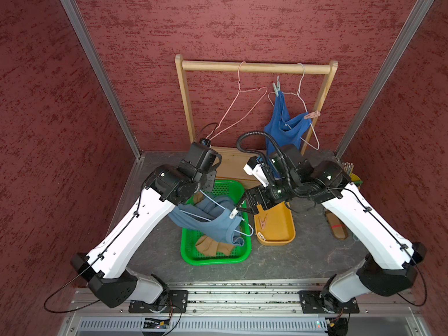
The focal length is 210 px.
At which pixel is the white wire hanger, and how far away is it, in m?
(317, 148), 0.744 m
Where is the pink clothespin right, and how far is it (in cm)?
(313, 114), 72.7 cm
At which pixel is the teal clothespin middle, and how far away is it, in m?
(277, 90), 0.866 m
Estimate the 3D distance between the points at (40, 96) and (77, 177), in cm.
28.5
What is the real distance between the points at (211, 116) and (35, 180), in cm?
72.9
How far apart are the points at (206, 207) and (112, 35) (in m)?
0.763
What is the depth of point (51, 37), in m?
0.663
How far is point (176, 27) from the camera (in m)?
0.769
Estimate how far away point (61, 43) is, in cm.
70.1
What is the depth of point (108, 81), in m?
0.929
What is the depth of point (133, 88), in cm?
96.7
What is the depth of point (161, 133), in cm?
116.0
